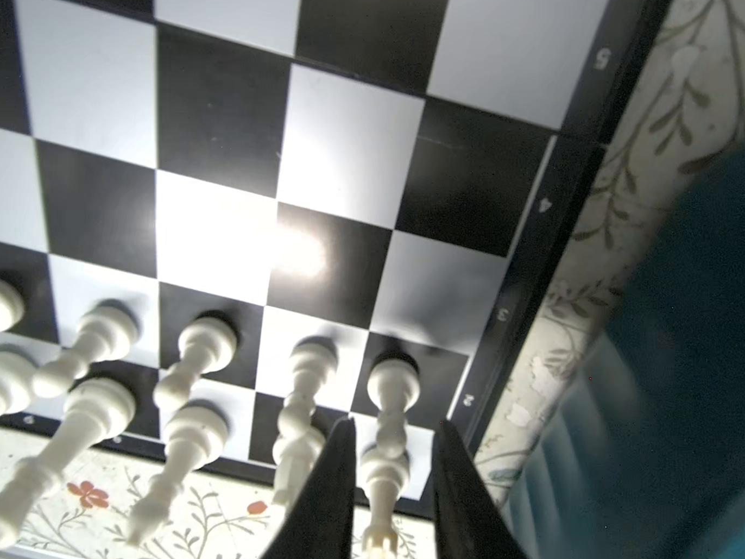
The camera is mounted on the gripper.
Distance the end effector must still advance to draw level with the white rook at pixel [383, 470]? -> 1.5cm.
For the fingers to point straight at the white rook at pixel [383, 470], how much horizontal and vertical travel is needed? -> Left 0.3cm and down 3.6cm.
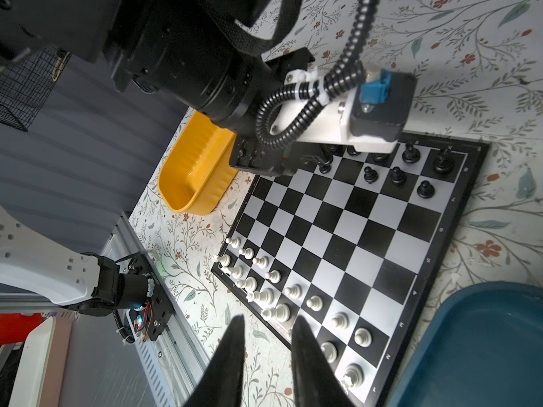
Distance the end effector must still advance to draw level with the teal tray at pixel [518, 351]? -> 4.9cm.
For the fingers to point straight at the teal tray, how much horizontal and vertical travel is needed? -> Right 20.4cm and down 10.0cm.
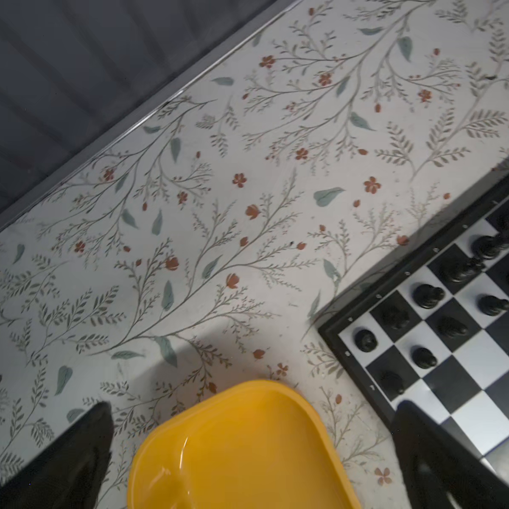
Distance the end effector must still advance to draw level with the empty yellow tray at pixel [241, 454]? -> 9.8cm.
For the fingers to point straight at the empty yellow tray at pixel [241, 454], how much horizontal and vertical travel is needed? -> Left 0.8cm and down 18.6cm.
